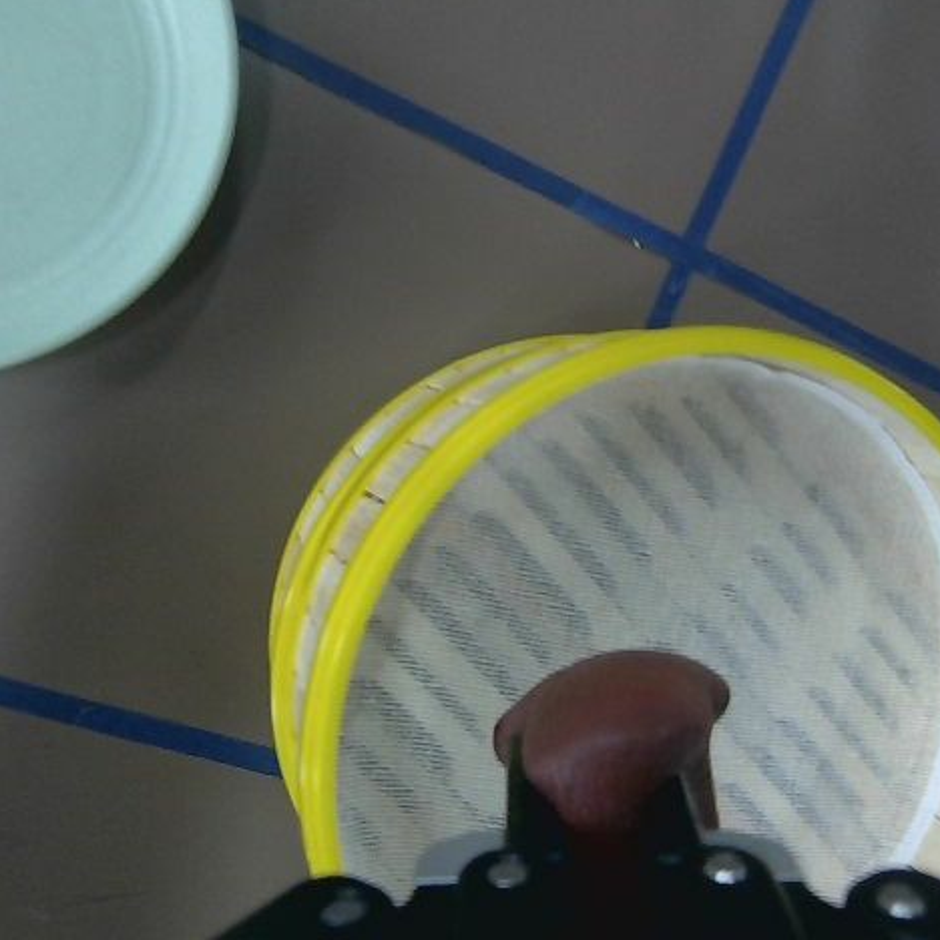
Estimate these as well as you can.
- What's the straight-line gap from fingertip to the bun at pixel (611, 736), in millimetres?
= 27
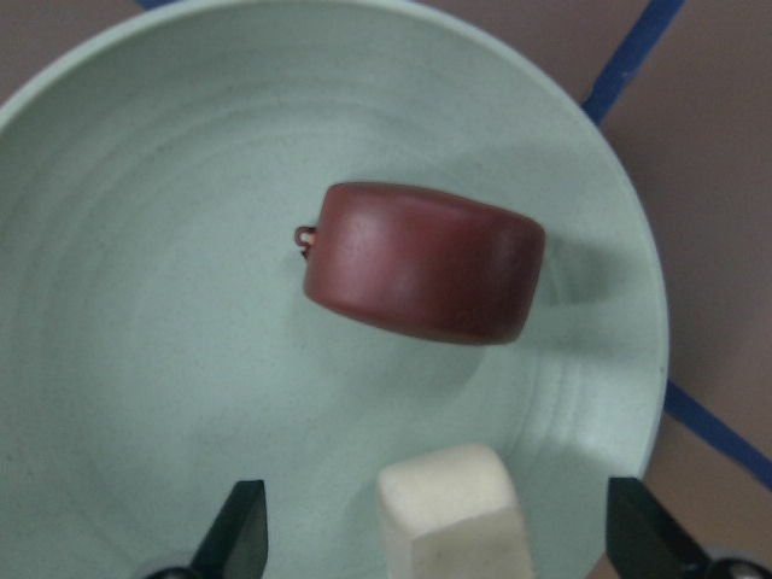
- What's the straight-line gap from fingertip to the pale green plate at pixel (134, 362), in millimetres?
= 90
